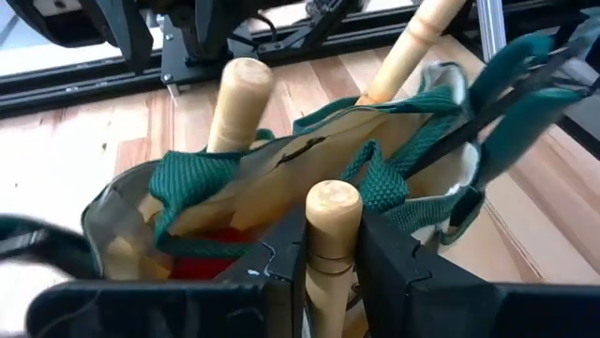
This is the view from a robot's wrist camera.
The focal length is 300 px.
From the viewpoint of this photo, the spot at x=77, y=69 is 41.5 cm away.
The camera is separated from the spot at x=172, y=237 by 13.0 cm.
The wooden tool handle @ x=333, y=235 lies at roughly 8.9 cm from the camera.
